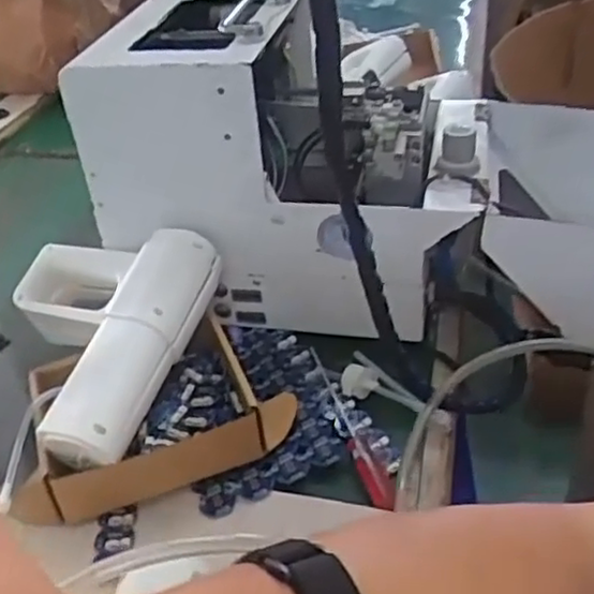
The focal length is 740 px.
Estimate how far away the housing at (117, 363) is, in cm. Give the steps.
Edge pixels: (185, 229), (55, 456)
True span ≈ 21.7 cm
Span in pixels = √((185 − 55)² + (456 − 229)²) = 262 px
Distance from the camera = focal length × true span / span in pixels = 740 × 21.7 / 262 = 61.3 cm
